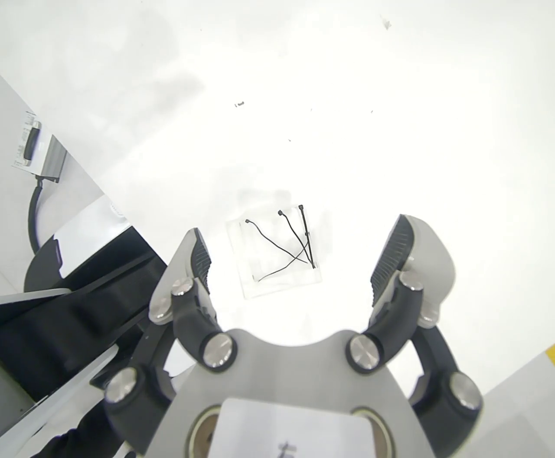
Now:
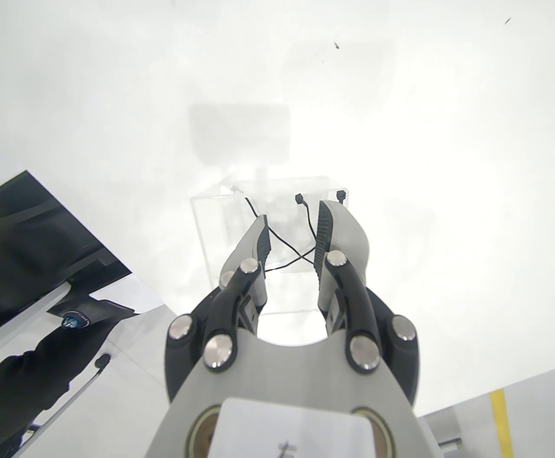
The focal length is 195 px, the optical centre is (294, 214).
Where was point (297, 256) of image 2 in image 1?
[292, 257]
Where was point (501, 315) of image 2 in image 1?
[469, 287]
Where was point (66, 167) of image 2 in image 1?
[156, 225]
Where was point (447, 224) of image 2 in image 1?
[388, 219]
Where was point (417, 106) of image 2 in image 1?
[340, 157]
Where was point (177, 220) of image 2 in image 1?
[215, 247]
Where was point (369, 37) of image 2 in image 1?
[304, 133]
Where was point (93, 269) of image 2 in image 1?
[136, 331]
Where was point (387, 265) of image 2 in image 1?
[359, 257]
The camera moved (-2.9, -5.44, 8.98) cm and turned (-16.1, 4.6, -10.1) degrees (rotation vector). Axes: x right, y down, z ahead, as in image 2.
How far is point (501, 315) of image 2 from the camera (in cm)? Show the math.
In image 1: (469, 287)
Lens distortion: small
With the camera's turn undone = (469, 287) rotated by (16.1, -4.6, 10.1) degrees = (422, 251)
Disparity in x = 422 - 501 = -79 px
Pixels from centre = 422 - 294 = 128 px
Depth = (focal length * move right - pixels from centre * move ahead) / disparity = (195 * (-2.9) - 128 * 8.98) / (-79) = (-565.5 - 1149.44) / (-79) = -1714.94 / (-79) = 21.7 cm
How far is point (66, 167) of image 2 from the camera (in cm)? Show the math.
In image 1: (156, 225)
Lens distortion: small
With the camera's turn undone = (156, 225) rotated by (16.1, -4.6, 10.1) degrees = (129, 140)
Disparity in x = 129 - 66 = 63 px
Pixels from centre = 129 - 294 = -165 px
Depth = (focal length * move right - pixels from centre * move ahead) / disparity = (195 * (-2.9) - (-165) * 8.98) / 63 = (-565.5 - (-1481.7)) / 63 = 916.2 / 63 = 14.5 cm
